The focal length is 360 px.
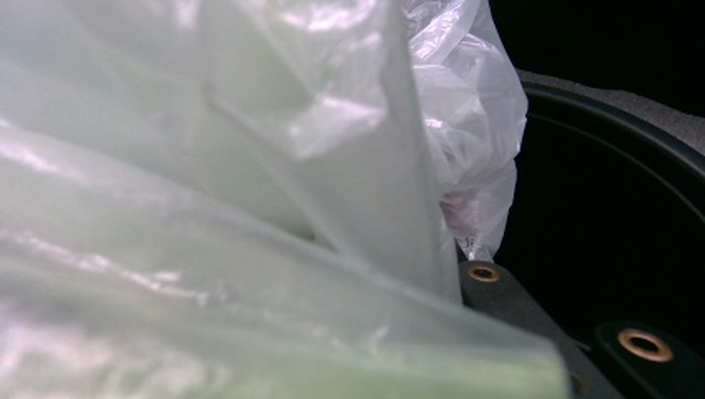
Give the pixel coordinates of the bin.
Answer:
(614, 206)

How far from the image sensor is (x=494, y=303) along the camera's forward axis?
0.219ft
